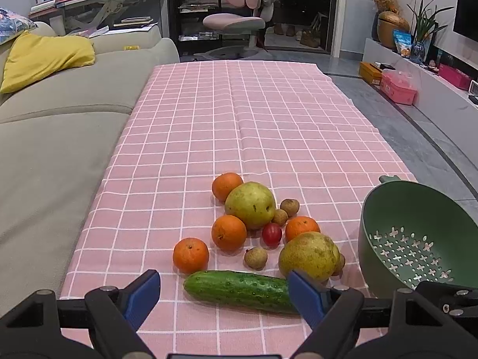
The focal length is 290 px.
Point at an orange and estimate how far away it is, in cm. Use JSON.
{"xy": [227, 228], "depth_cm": 35.1}
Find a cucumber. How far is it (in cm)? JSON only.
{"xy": [225, 287], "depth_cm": 29.8}
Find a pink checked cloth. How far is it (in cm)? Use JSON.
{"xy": [277, 124], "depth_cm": 62.2}
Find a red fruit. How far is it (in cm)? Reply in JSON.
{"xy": [271, 232], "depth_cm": 36.8}
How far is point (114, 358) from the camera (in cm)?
6.0
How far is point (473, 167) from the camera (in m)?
1.238
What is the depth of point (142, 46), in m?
1.290
